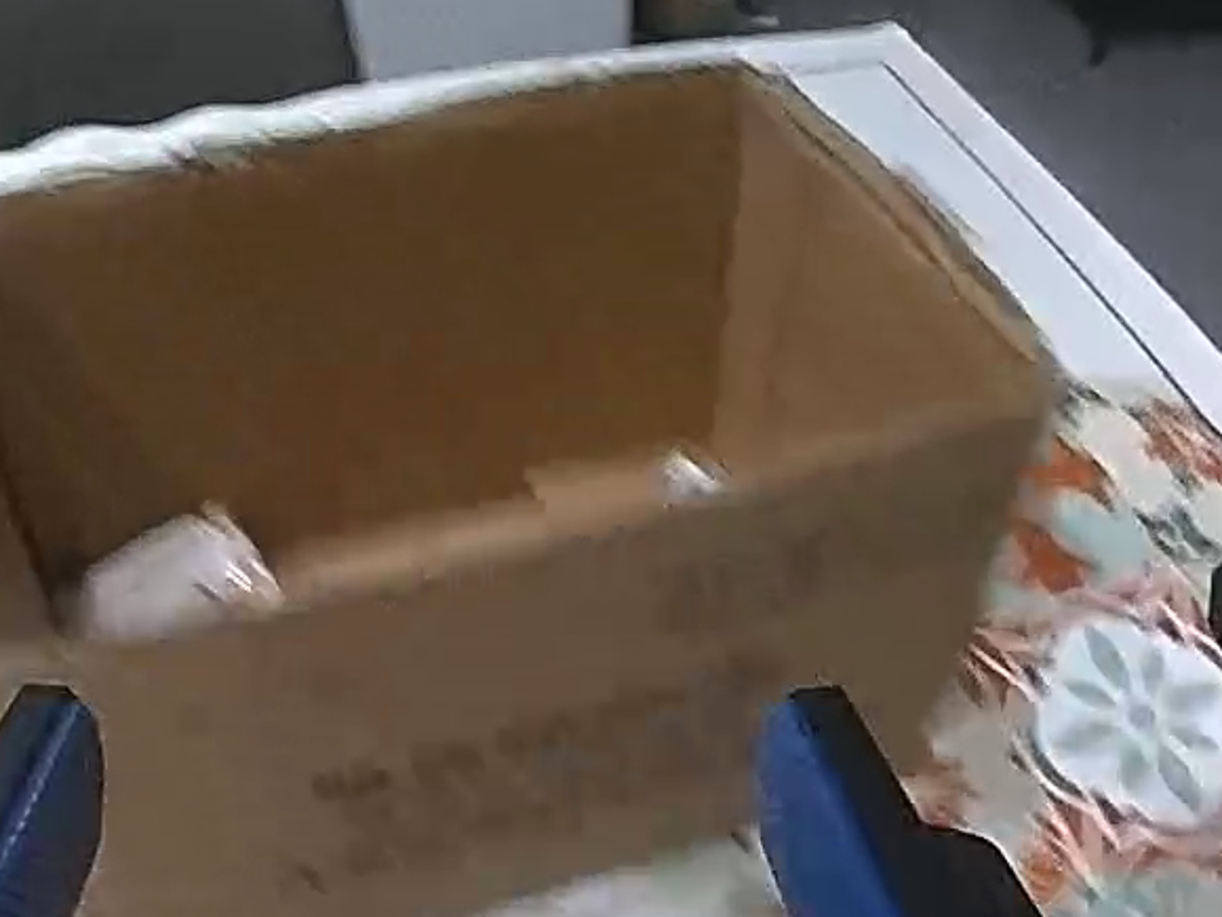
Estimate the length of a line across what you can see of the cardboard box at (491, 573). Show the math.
Real size ≈ 20.0 cm
Endpoints: (398, 122), (555, 881)
Apparent size = √((555 − 398)² + (881 − 122)²) = 775 px
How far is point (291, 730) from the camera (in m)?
0.24
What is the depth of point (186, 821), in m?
0.25
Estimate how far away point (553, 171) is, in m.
0.35
